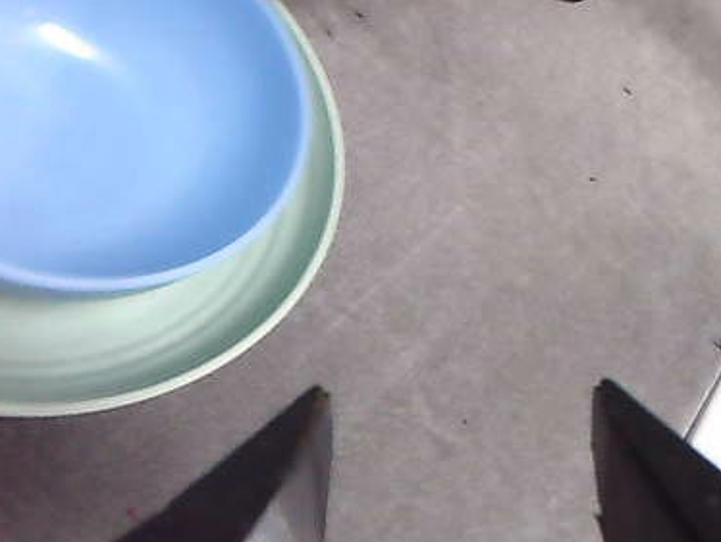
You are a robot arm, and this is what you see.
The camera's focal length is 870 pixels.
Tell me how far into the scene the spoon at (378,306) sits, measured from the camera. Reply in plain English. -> I can't spot any spoon.
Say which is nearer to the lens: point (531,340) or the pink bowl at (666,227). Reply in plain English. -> I can't tell, because I don't see any pink bowl.
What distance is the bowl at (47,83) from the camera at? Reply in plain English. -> Looks like 12.0 inches.
